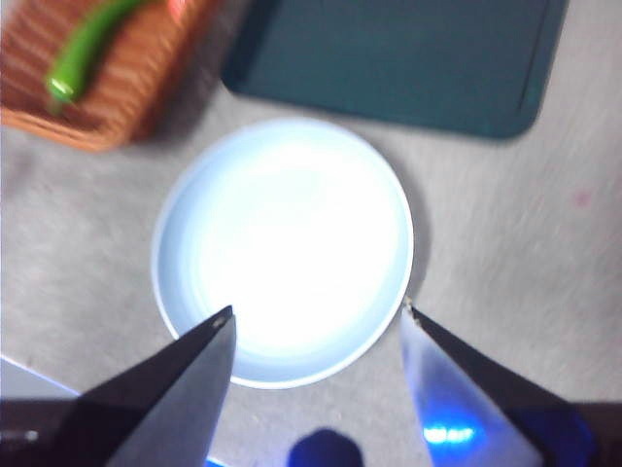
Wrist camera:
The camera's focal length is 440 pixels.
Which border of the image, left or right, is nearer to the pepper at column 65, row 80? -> left
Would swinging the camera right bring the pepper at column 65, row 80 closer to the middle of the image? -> no
